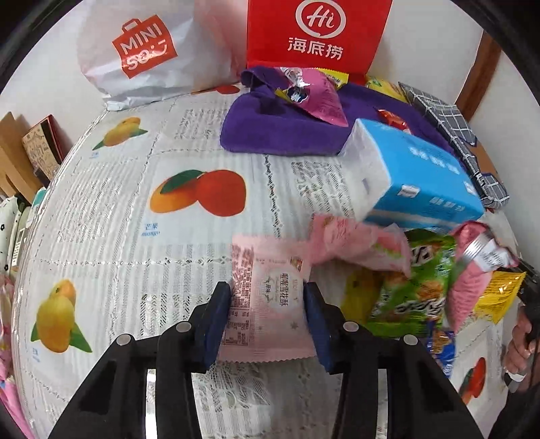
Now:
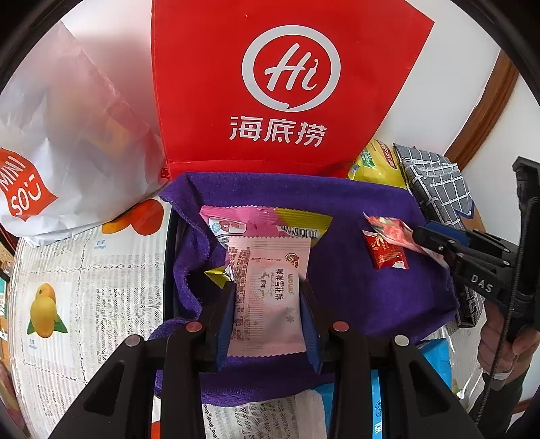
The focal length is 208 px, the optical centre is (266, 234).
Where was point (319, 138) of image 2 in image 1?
[339, 55]
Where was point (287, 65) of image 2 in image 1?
[318, 15]
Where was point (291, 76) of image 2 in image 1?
[320, 20]
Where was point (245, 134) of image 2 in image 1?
[297, 48]
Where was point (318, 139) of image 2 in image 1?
[339, 55]
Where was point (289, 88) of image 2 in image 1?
[319, 26]
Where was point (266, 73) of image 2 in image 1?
[307, 17]
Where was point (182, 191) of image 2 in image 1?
[258, 70]
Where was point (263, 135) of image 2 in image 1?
[306, 50]
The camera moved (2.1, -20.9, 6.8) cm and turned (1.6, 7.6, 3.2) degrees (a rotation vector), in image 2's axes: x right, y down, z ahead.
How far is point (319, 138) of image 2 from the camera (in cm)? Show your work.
In image 1: (339, 55)
Lens distortion: too large to triangulate
Estimated depth ≈ 19.3 cm
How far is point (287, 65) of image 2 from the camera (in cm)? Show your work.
In image 1: (318, 15)
Lens distortion: too large to triangulate
Estimated depth ≈ 12.3 cm
